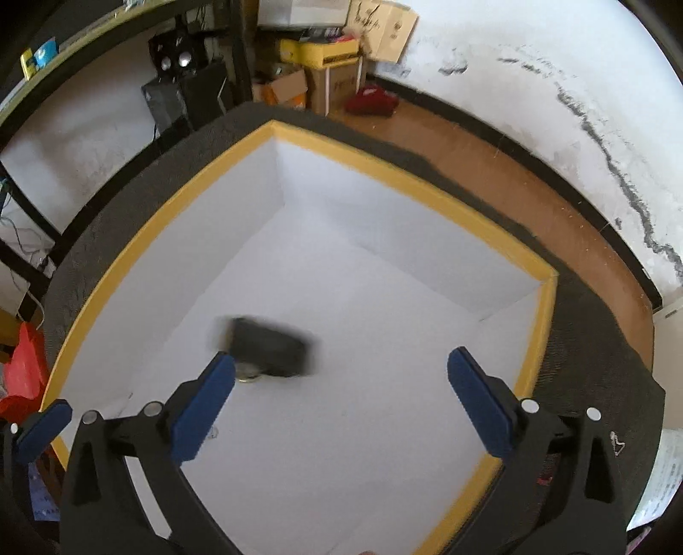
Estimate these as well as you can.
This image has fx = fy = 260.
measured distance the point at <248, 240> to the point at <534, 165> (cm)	145.9
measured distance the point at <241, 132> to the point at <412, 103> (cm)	129.3
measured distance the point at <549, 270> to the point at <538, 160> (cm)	137.1
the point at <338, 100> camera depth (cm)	106.2
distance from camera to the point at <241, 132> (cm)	33.8
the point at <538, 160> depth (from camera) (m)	0.979
